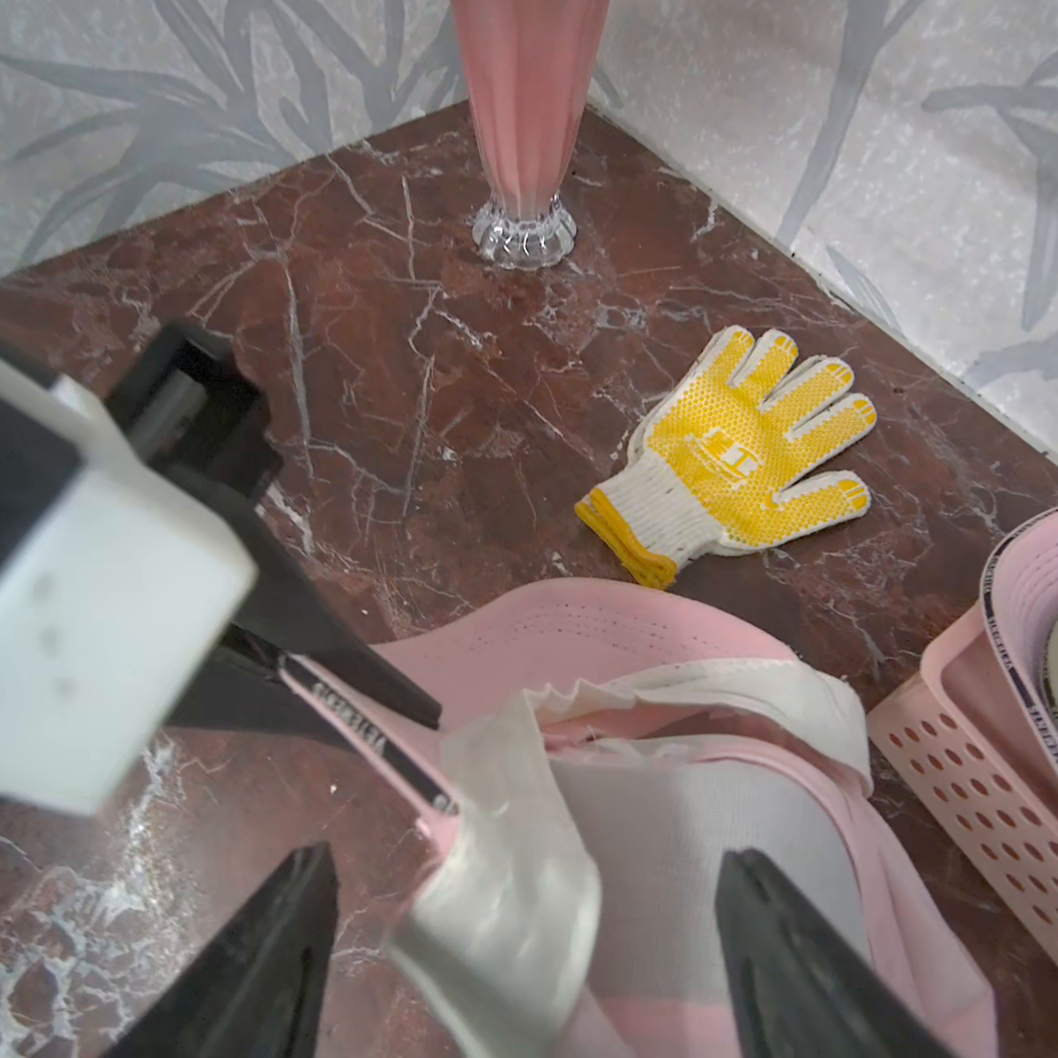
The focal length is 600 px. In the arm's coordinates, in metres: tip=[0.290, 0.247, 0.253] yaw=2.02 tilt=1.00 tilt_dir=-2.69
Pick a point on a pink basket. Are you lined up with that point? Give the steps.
Pink basket: at (949, 729)
Going straight down, the gripper lands at: (520, 902)
Gap right in the image ≈ 0.201 m
Gap up in the image ≈ 0.067 m
Image right, in the arm's axes = (cos(yaw), sin(yaw)) = (cos(2.02), sin(2.02)) = (-0.434, 0.901)
Image up, in the arm's axes = (-sin(yaw), cos(yaw)) = (-0.901, -0.434)
Move = gap right × image right + gap up × image up = 0.201 × (-0.434, 0.901) + 0.067 × (-0.901, -0.434) = (-0.148, 0.152) m
Target = tip + move = (0.290, 0.247) + (-0.148, 0.152) = (0.142, 0.399) m
Distance to move = √((-0.148)² + 0.152²) = 0.212 m
Lined up (within 0.02 m)? 0.212 ≥ 0.02, so no
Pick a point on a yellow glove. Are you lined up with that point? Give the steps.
Yellow glove: at (744, 428)
Going straight down, the gripper lands at: (520, 902)
Gap right in the image ≈ 0.155 m
Gap up in the image ≈ 0.273 m
Image right, in the arm's axes = (cos(yaw), sin(yaw)) = (cos(2.02), sin(2.02)) = (-0.434, 0.901)
Image up, in the arm's axes = (-sin(yaw), cos(yaw)) = (-0.901, -0.434)
Move = gap right × image right + gap up × image up = 0.155 × (-0.434, 0.901) + 0.273 × (-0.901, -0.434) = (-0.313, 0.021) m
Target = tip + move = (0.290, 0.247) + (-0.313, 0.021) = (-0.023, 0.268) m
Distance to move = √((-0.313)² + 0.021²) = 0.314 m
Lined up (within 0.02 m)? 0.314 ≥ 0.02, so no
